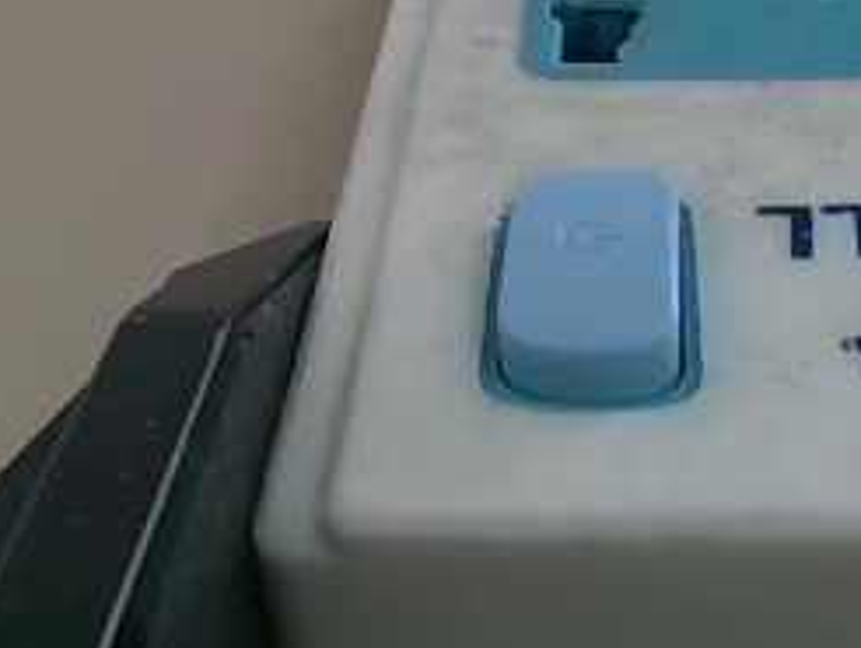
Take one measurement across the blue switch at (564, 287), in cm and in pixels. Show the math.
Real span ~ 1.1 cm
Edge pixels: (495, 287), (684, 287)
Apparent span = 684 - 495 = 189 px
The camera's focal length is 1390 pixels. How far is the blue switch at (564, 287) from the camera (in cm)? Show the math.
Distance = focal length * real span / apparent span = 1390 * 1.1 / 189 = 8.1 cm
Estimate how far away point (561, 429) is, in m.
0.076
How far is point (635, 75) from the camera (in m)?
0.105
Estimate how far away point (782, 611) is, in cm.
7.3
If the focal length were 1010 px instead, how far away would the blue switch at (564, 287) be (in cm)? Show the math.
Distance = focal length * real span / apparent span = 1010 * 1.1 / 189 = 5.9 cm
